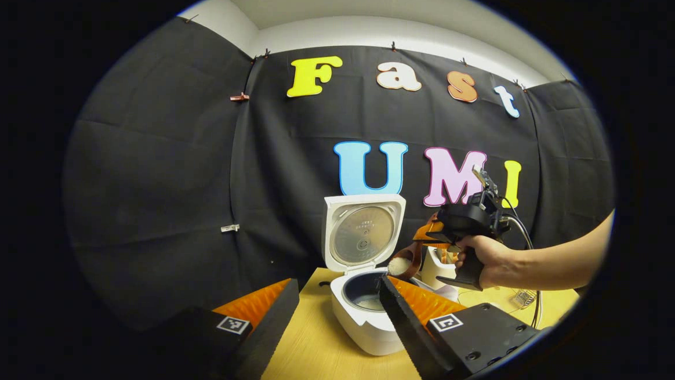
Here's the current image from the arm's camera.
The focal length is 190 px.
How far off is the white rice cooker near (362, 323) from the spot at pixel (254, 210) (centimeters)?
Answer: 73.6
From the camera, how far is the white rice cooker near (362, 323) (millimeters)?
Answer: 281
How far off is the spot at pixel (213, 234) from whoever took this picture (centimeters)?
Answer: 66.5
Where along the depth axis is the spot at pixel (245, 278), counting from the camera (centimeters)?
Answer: 80.7
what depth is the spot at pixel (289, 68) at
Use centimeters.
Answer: 80.1
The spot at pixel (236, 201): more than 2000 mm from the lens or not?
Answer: Nope
